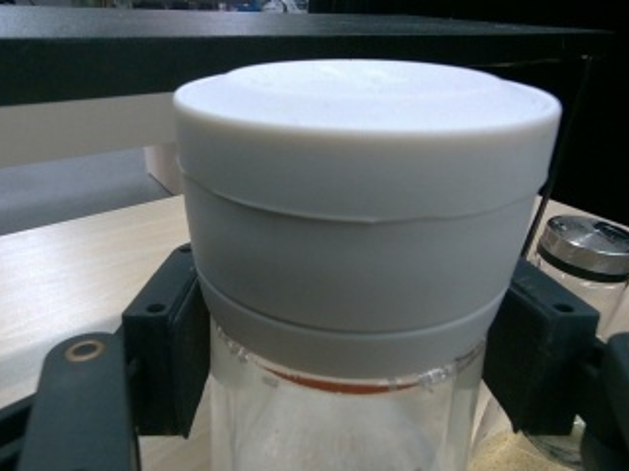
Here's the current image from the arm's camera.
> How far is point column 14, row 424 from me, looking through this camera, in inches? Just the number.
2.4
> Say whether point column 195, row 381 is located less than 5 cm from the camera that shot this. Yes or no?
No
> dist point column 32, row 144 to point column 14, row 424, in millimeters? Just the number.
1634
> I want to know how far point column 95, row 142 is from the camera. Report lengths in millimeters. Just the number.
1502
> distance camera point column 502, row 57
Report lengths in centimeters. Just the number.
24.1
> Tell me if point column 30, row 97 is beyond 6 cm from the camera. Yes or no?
Yes
